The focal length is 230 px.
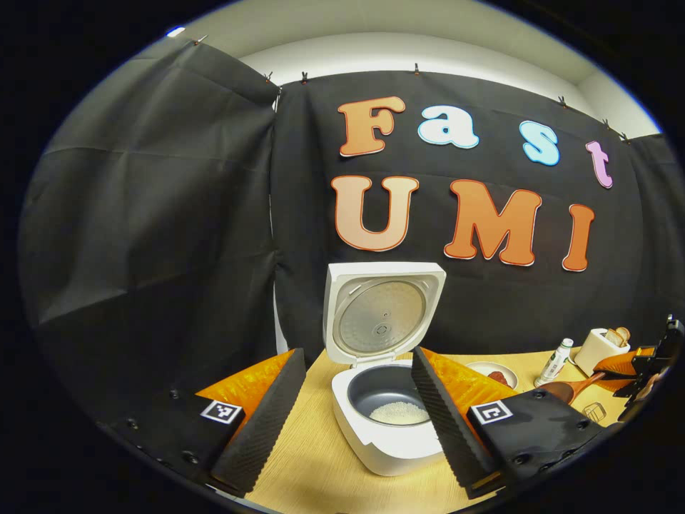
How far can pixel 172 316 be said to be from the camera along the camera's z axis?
508 mm

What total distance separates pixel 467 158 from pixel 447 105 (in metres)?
0.288

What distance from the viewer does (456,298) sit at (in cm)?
74.6

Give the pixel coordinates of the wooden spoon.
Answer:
(568, 390)

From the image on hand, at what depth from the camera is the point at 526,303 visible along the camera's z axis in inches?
25.45

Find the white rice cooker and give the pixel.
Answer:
[393,442]

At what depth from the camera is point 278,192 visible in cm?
90.5

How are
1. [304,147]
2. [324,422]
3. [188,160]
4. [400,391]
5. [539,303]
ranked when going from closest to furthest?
[324,422] < [400,391] < [188,160] < [539,303] < [304,147]

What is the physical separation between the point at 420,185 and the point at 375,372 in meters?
0.675

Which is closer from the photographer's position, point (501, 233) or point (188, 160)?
point (188, 160)

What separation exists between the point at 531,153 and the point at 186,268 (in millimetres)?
1286

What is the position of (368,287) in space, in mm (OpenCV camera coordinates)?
(43, 57, 370)

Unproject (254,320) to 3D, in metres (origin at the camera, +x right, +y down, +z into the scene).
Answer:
(-0.359, 0.289, 0.840)

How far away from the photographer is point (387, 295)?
1.277 ft

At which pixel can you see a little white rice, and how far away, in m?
(397,412), 0.373 m

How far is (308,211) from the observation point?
90.0 cm

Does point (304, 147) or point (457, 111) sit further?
point (304, 147)

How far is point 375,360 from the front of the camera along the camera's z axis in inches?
17.48

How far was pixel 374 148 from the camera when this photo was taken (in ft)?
2.519

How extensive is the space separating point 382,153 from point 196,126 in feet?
2.228
